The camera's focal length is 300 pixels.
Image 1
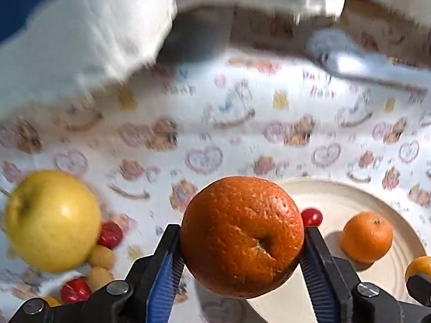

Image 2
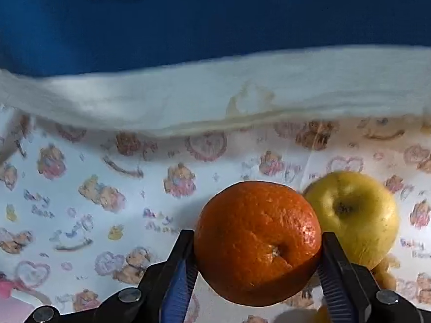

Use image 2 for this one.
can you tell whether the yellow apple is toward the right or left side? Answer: right
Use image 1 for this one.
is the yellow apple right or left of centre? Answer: left
